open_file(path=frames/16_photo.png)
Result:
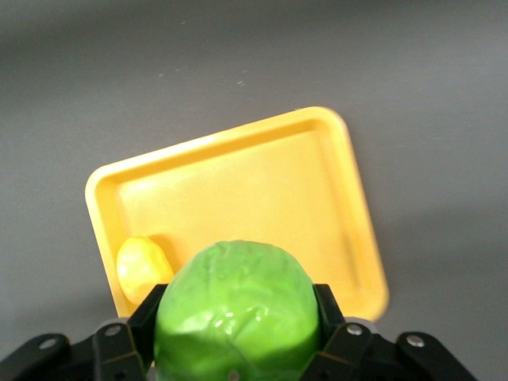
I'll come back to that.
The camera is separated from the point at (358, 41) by 37.3 centimetres.
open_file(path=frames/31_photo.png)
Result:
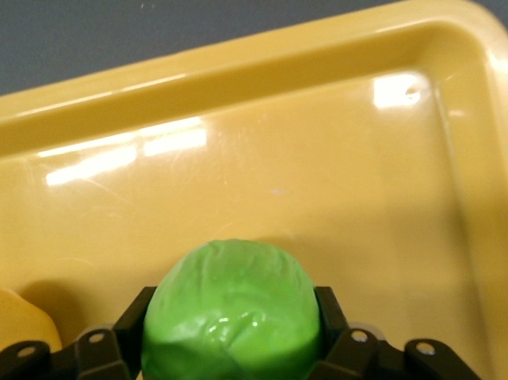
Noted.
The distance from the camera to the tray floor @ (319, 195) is 18.9 centimetres.
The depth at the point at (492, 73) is 15.6 centimetres.
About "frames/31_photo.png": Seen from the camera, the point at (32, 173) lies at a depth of 20.0 centimetres.
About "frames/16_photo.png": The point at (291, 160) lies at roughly 38.6 centimetres from the camera.
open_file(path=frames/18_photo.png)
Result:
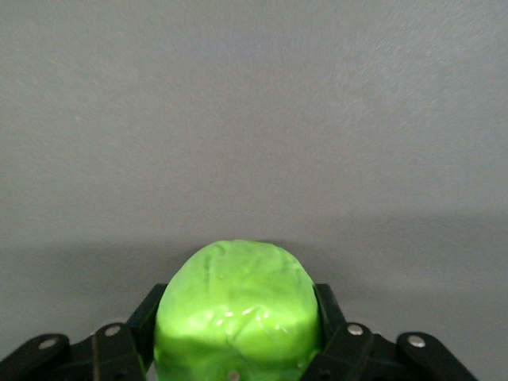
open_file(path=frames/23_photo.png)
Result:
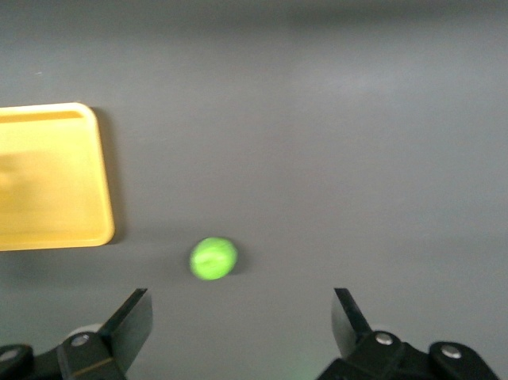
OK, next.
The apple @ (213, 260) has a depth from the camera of 54.1 centimetres.
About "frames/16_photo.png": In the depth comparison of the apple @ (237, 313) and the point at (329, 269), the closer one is the apple @ (237, 313).
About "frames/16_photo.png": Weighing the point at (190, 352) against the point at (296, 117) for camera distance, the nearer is the point at (190, 352).
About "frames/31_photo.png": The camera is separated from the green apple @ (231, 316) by 11.1 centimetres.
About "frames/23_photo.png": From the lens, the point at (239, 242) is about 60.1 centimetres away.
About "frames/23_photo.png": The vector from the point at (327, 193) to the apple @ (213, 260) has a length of 24.2 centimetres.
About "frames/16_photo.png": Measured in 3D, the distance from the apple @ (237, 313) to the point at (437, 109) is 37.2 centimetres.
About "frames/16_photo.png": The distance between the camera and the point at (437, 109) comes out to 36.9 centimetres.
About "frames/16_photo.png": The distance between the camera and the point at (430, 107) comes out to 36.9 centimetres.
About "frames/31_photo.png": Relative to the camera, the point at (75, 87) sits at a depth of 16.7 centimetres.
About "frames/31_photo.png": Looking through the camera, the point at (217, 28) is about 19.2 centimetres away.
